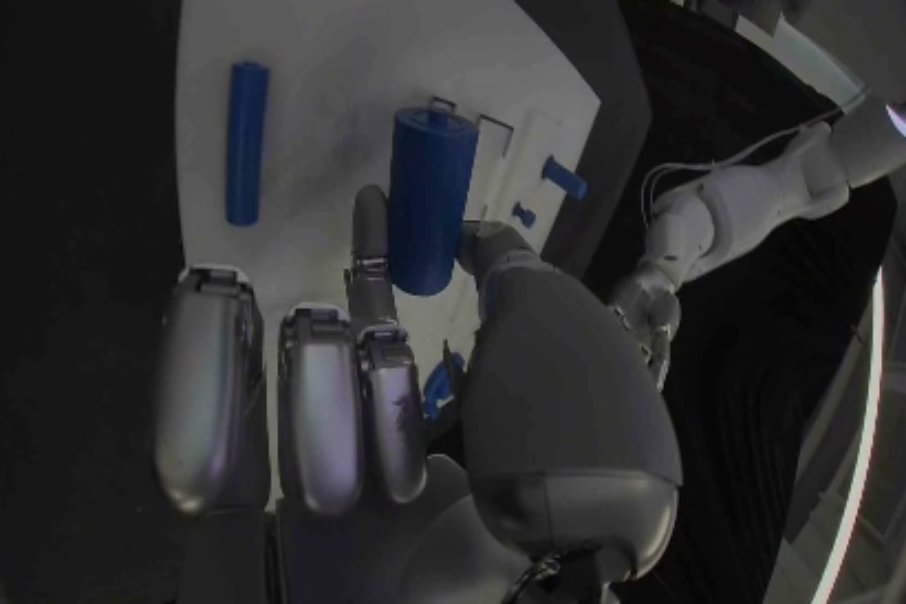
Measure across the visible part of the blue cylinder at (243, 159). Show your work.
Real size: about 5.0 cm
Edge pixels: (239, 225), (250, 63)
Size in pixels = sqrt((250 - 239)^2 + (225 - 63)^2) = 162 px
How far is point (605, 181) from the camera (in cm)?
47.2
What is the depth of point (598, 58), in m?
0.26
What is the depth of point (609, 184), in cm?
50.5
